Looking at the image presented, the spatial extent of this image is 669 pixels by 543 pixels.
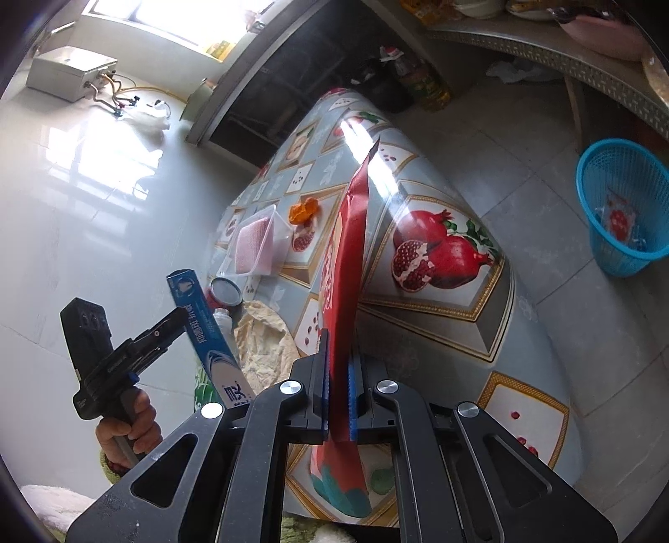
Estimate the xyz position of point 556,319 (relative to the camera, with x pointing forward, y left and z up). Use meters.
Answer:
(0.420, -0.476, -0.099)

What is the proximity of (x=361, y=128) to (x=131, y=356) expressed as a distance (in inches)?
15.69

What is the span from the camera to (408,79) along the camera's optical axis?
0.80 meters

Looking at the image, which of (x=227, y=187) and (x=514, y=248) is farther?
(x=227, y=187)

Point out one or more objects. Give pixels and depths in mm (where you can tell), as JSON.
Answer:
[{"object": "blue plastic basket", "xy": [623, 209]}, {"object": "red snack pouch", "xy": [345, 293], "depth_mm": 106}]

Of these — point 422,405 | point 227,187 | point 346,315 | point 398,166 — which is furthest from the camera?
point 227,187

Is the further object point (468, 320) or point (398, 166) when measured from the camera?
point (398, 166)

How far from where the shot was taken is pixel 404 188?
23.0 cm

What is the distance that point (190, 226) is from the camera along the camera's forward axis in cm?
74.2

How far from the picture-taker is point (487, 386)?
4.76 inches

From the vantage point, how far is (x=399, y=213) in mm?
221

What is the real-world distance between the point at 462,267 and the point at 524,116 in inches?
33.58

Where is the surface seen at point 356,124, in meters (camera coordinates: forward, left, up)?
(0.354, -0.022, 0.236)

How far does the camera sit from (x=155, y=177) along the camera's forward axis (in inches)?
28.12

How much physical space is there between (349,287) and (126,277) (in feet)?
2.20

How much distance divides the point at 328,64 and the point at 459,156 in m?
0.91

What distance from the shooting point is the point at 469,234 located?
0.18 metres

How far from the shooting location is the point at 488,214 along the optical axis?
623mm
